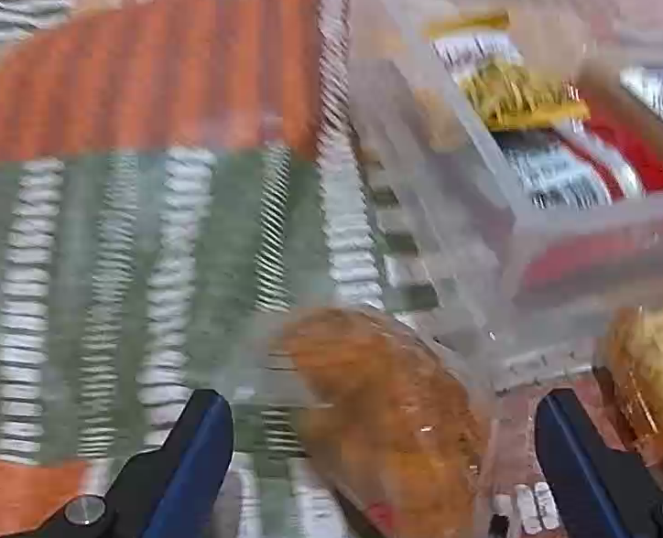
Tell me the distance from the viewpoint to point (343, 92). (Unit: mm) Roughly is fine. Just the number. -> 264
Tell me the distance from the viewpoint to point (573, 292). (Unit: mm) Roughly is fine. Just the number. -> 140
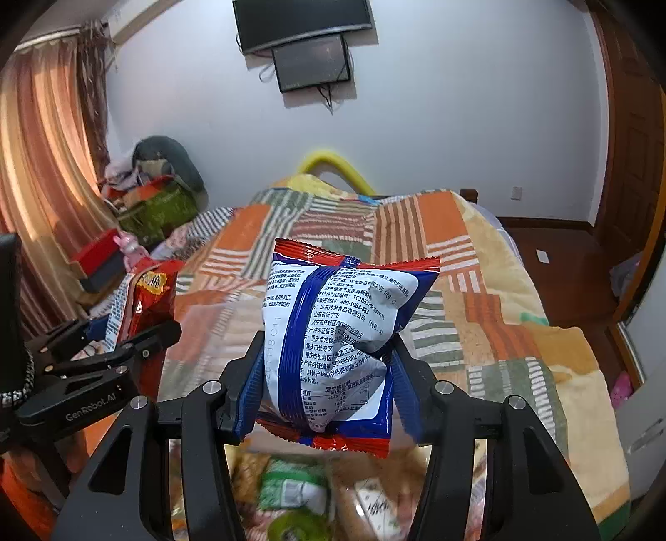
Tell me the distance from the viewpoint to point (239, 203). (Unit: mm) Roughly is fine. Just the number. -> 1679
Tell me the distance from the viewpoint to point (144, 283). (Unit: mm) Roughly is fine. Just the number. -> 142
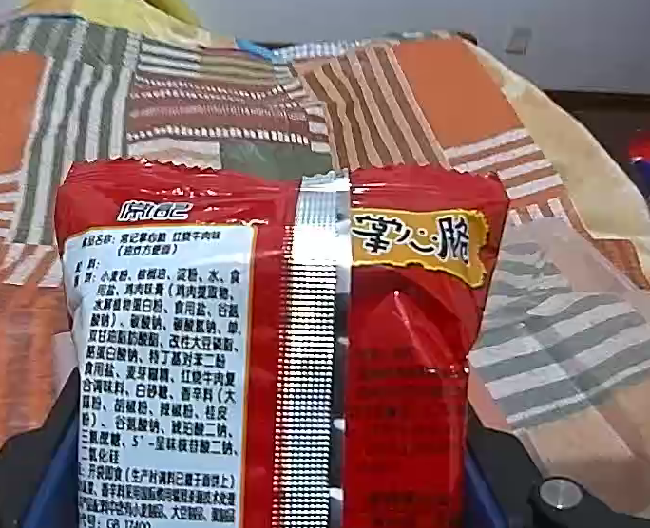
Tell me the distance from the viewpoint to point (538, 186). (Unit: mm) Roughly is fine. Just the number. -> 542
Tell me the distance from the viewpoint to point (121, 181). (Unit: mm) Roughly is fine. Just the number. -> 111
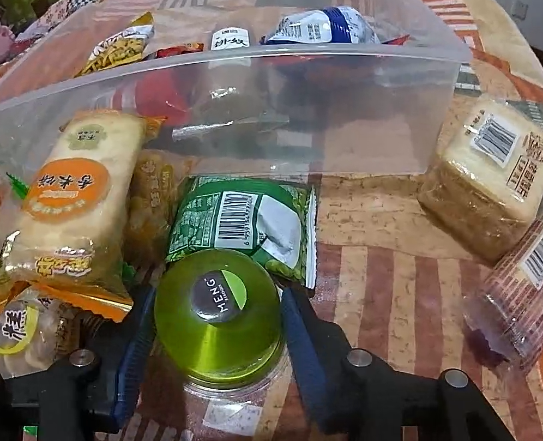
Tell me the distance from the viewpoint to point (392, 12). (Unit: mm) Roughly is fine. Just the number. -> 179
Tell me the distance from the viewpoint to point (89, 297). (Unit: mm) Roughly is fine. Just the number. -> 86
